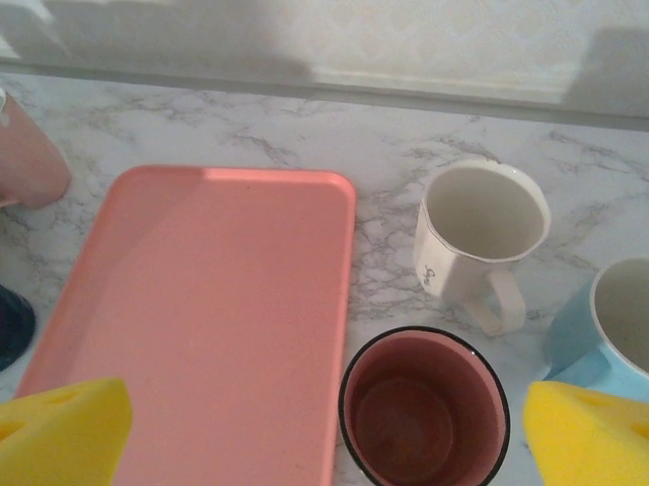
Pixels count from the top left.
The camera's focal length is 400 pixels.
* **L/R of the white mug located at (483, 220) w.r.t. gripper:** Right
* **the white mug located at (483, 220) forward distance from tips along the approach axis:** 22 cm
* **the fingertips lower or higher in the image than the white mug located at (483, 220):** Lower
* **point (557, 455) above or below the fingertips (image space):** Below
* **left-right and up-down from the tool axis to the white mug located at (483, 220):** 12 cm right and 4 cm down
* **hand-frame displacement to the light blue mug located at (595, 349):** 16 cm right, 8 cm down and 12 cm forward
